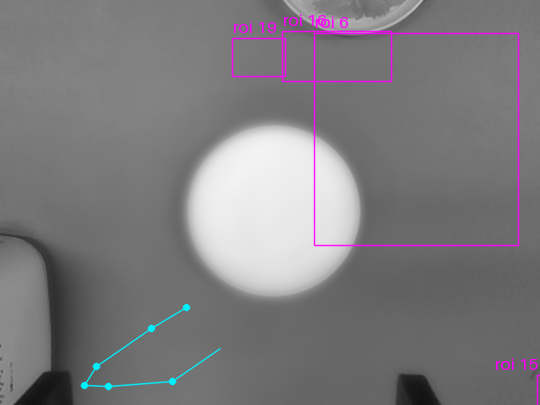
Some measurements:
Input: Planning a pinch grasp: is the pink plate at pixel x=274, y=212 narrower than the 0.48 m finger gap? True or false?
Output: True.
